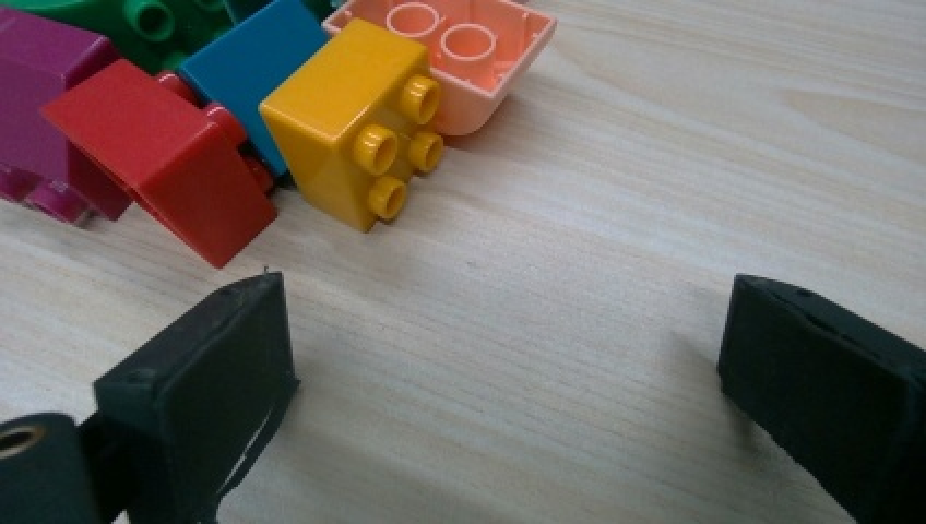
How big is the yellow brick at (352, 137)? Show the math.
Actual span ≈ 4.0 cm
Endpoints: (298, 187), (429, 68)
Span in pixels = √((429 - 298)² + (187 - 68)²) = 177 px
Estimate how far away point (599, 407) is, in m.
0.095
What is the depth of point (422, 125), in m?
0.110
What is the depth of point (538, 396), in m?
0.096
